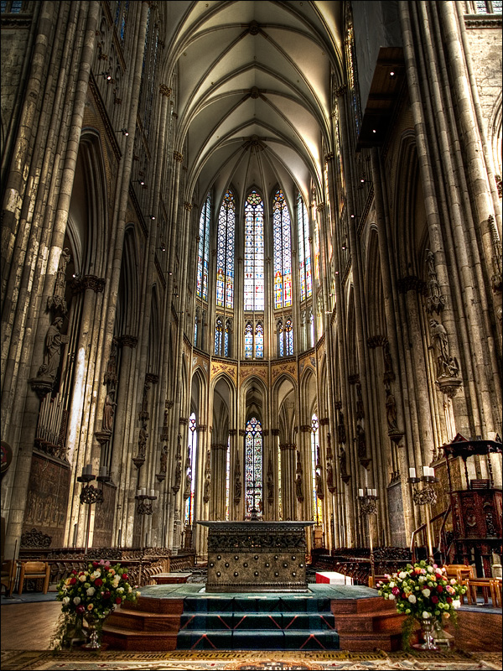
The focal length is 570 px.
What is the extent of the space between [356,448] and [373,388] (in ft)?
11.9

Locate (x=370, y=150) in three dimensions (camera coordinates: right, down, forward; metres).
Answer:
(4.08, -6.31, 19.45)

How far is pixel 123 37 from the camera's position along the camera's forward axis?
741 inches

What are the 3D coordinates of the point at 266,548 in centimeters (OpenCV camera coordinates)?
(23, 336, 902)

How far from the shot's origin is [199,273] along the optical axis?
3741cm

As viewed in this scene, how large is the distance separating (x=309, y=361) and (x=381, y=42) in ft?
75.5

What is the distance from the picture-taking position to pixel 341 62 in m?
25.8

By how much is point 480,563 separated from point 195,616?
232 inches

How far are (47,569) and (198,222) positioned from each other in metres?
29.2

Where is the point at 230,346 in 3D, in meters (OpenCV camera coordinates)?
(-1.39, 0.77, 38.50)

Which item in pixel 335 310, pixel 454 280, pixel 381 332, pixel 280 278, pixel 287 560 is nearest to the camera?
pixel 287 560

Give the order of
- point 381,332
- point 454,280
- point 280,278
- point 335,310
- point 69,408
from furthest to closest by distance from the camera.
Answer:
point 280,278, point 335,310, point 381,332, point 69,408, point 454,280

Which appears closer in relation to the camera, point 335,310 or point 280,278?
point 335,310

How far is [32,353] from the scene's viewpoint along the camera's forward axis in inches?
414

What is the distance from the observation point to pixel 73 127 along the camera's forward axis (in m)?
12.3

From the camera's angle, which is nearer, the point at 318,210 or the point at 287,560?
the point at 287,560

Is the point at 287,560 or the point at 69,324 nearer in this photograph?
the point at 287,560

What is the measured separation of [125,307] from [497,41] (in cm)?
1387

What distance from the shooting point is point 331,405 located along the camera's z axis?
2905cm

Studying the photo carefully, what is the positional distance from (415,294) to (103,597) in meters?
13.1

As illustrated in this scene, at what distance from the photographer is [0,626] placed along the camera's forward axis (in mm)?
4551

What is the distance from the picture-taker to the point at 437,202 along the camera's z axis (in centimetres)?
1265

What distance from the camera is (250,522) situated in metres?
9.28
